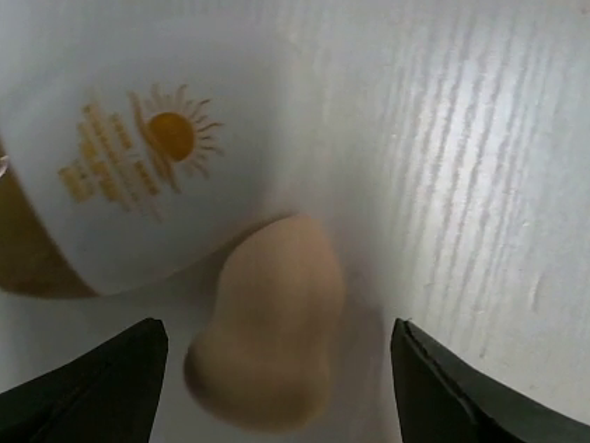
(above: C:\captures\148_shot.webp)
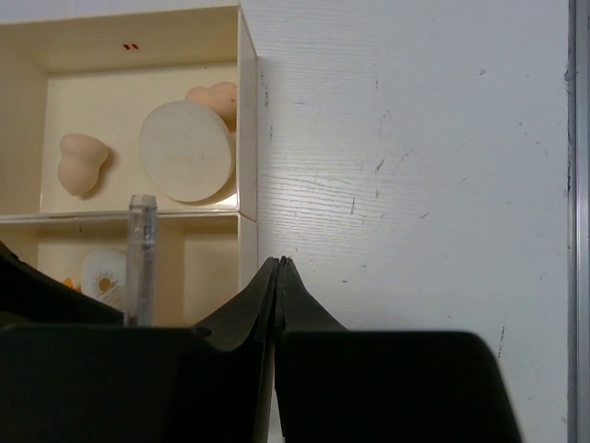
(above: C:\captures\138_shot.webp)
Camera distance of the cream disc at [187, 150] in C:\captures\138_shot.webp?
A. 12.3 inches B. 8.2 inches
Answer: A.
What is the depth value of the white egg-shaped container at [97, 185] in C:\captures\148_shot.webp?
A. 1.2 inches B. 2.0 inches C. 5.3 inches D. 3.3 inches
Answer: C.
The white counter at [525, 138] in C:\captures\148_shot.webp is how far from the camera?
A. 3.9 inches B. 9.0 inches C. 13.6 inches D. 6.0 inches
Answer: D.
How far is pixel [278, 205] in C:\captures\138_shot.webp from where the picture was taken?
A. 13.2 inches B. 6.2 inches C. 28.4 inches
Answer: A.
